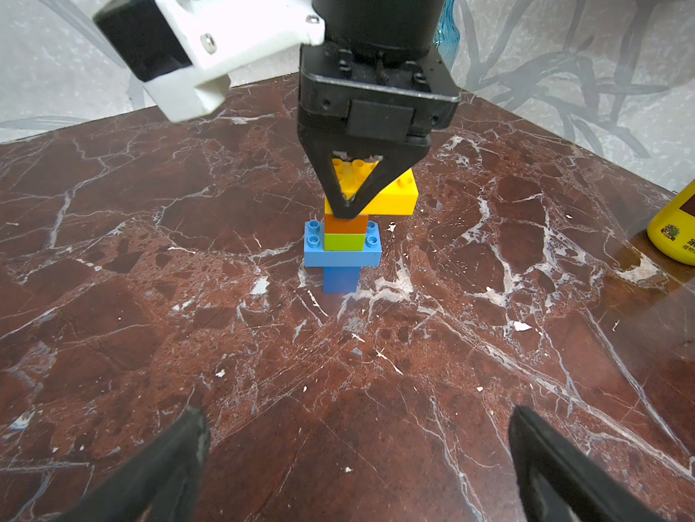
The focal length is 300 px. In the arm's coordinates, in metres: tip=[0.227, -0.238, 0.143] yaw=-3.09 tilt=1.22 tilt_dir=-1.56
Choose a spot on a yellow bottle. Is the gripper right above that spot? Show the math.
Yellow bottle: at (691, 222)
Going straight down, the gripper lands at: (337, 486)
Gap right in the image ≈ 0.383 m
Gap up in the image ≈ 0.220 m
Image right, in the arm's axes = (cos(yaw), sin(yaw)) = (cos(-3.09), sin(-3.09)) = (-0.999, -0.052)
Image up, in the arm's axes = (-sin(yaw), cos(yaw)) = (0.052, -0.999)
Move = gap right * image right + gap up * image up = 0.383 * (-0.999, -0.052) + 0.220 * (0.052, -0.999) = (-0.371, -0.240) m
Target = tip + move = (0.227, -0.238) + (-0.371, -0.240) = (-0.144, -0.478) m
Distance to move = sqrt((-0.371)^2 + (-0.240)^2) = 0.442 m
Lined up (within 0.02 m)? 0.442 >= 0.02, so no
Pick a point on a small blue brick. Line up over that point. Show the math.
Small blue brick: at (340, 277)
Going straight down, the gripper lands at: (337, 486)
Gap right in the image ≈ -0.005 m
Gap up in the image ≈ 0.142 m
Image right, in the arm's axes = (cos(yaw), sin(yaw)) = (cos(-3.09), sin(-3.09)) = (-0.999, -0.052)
Image up, in the arm's axes = (-sin(yaw), cos(yaw)) = (0.052, -0.999)
Move = gap right * image right + gap up * image up = -0.005 * (-0.999, -0.052) + 0.142 * (0.052, -0.999) = (0.012, -0.142) m
Target = tip + move = (0.227, -0.238) + (0.012, -0.142) = (0.239, -0.380) m
Distance to move = sqrt(0.012^2 + (-0.142)^2) = 0.143 m
Lined up to begin with (within 0.02 m)? 0.143 >= 0.02, so no
